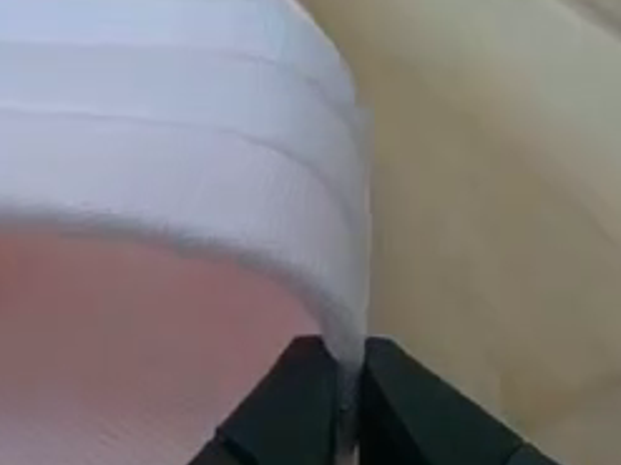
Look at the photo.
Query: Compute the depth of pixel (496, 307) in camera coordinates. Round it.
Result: ~15 cm.
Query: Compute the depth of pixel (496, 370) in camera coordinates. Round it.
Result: ~14 cm.
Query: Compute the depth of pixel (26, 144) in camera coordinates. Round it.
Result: ~10 cm.
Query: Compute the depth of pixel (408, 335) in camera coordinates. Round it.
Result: ~15 cm.
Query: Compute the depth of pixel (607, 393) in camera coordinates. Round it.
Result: ~14 cm.
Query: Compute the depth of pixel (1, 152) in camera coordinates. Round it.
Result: ~10 cm.
